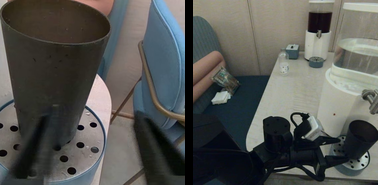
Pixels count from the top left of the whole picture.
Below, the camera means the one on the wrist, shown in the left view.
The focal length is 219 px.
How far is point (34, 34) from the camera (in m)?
0.18
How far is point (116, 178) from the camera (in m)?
1.07
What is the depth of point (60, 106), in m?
0.17
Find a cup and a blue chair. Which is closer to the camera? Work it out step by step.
Cup: pixel (54, 72), depth ≈ 13.9 cm
Blue chair: pixel (167, 66), depth ≈ 62.4 cm
Compare the depths: 13.9 < 62.4
Closer: cup
